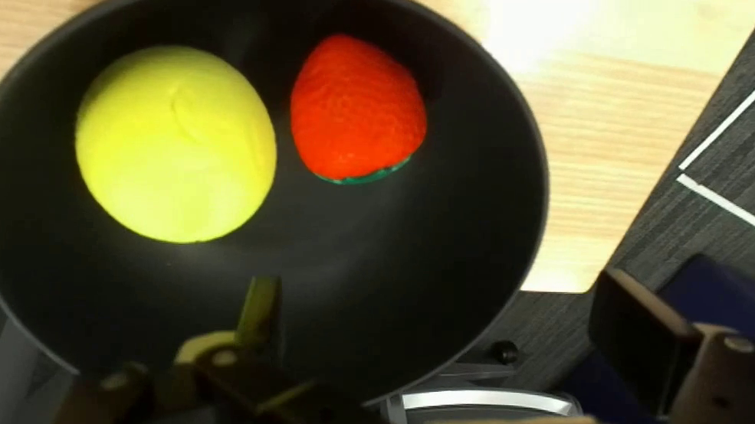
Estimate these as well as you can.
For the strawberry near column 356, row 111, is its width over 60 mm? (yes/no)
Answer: No.
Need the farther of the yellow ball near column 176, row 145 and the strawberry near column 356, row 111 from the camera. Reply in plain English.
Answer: The strawberry is the farther one.
